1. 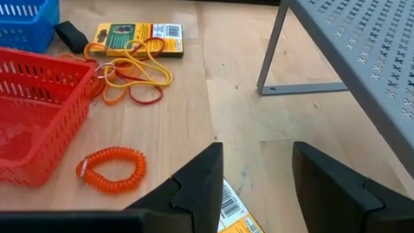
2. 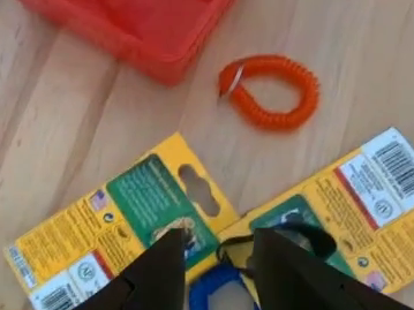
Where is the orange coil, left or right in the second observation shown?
Right
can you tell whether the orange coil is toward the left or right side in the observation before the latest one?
Left
